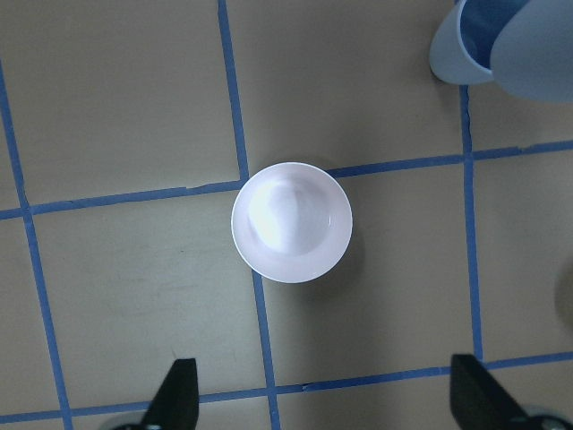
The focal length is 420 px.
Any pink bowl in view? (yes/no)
Yes.
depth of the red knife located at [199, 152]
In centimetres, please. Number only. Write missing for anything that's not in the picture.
missing
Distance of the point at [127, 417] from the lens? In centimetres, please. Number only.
48.3
